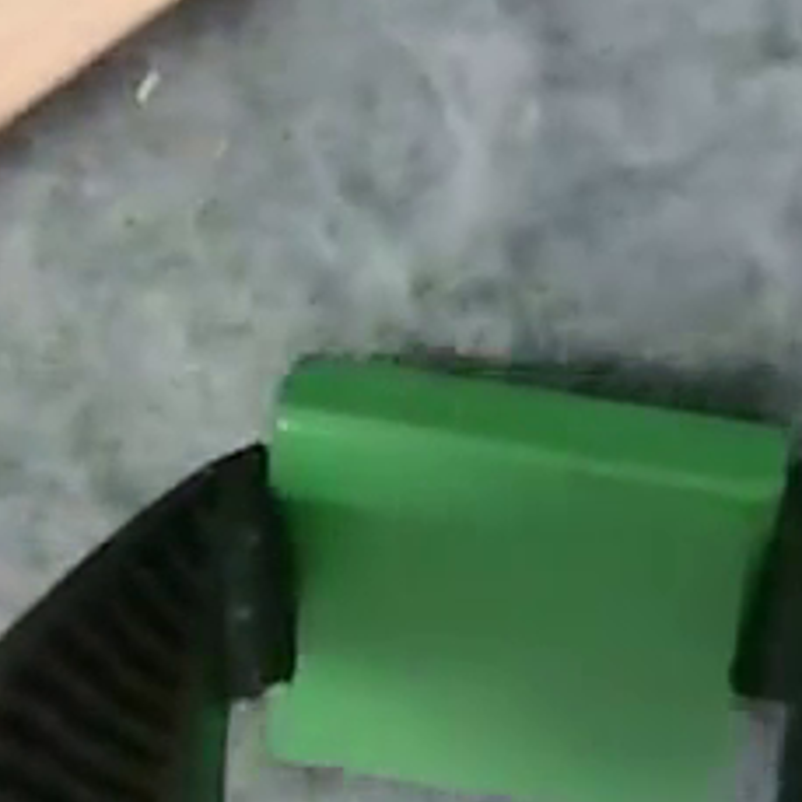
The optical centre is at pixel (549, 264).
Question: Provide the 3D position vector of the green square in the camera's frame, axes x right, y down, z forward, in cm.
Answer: (-0.2, 2.1, 11.4)

